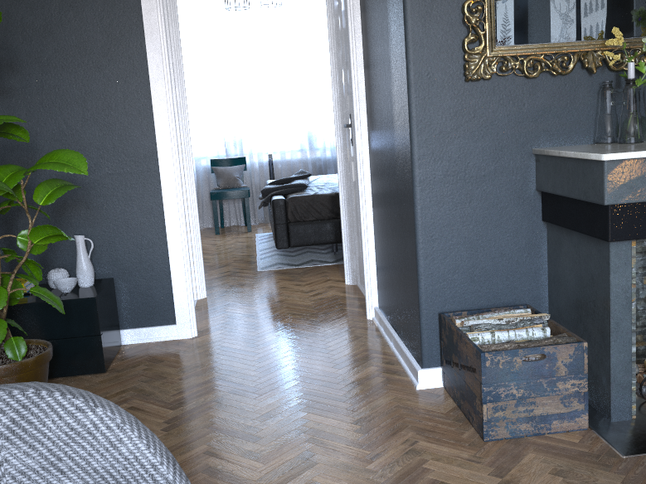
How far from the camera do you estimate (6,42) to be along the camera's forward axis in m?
3.82

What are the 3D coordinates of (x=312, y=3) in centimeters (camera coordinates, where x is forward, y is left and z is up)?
(832, 12, 269)

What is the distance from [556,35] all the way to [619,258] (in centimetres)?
97

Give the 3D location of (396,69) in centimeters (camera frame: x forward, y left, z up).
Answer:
(311, -31, 73)

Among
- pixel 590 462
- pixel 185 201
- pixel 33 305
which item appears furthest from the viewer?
pixel 185 201

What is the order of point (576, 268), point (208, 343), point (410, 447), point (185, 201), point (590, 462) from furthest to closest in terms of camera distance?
1. point (185, 201)
2. point (208, 343)
3. point (576, 268)
4. point (410, 447)
5. point (590, 462)

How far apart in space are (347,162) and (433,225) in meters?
2.05

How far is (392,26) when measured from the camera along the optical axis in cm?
312

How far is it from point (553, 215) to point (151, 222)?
216 centimetres

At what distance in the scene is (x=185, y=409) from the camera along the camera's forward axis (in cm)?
306

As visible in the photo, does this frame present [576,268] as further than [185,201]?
No

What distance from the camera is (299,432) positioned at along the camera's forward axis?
2.75 m

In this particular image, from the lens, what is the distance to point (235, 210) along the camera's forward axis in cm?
861

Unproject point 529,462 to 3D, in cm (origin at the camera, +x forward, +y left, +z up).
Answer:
(238, -67, -72)

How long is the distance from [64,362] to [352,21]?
7.49 feet

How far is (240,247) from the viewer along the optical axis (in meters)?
7.07

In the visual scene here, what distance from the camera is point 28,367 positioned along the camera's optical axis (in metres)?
2.89

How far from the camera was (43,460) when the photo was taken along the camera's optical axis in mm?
1004

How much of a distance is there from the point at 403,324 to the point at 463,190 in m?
0.78

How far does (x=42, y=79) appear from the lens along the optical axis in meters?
3.86

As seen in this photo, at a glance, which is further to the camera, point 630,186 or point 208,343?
point 208,343

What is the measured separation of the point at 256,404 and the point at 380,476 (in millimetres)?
837

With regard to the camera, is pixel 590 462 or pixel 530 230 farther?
pixel 530 230
